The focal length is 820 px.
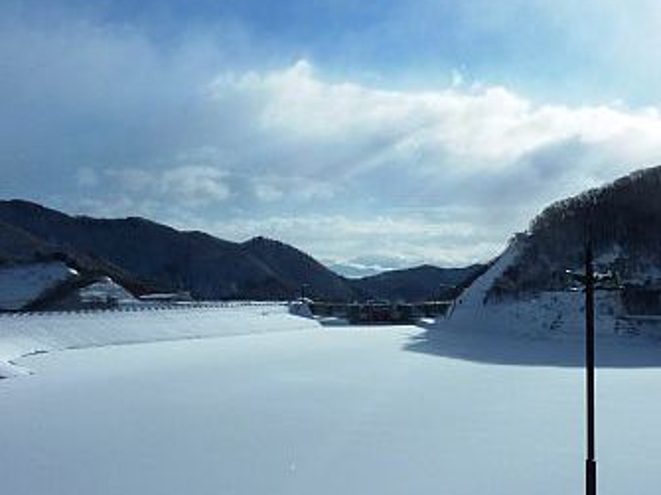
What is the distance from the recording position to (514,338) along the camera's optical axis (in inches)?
2187

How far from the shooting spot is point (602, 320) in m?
54.2

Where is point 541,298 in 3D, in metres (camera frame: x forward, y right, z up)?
(59.49, 15.37, -3.80)

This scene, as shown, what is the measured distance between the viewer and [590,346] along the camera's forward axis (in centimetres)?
524

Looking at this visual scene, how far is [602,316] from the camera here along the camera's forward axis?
54829mm

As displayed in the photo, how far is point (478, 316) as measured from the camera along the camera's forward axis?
2523 inches

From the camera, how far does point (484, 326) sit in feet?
202

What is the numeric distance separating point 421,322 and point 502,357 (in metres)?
30.1

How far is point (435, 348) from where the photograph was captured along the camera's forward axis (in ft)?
152

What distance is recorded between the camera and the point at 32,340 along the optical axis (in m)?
41.6

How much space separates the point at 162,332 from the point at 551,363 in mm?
25650

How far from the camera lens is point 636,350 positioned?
44.6 m

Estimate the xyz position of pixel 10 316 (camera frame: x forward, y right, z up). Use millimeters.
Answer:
(45114, -17856, -3886)

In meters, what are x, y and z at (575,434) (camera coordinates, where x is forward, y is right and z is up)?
(18.10, 5.48, -4.21)

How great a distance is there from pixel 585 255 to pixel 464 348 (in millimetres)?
42214
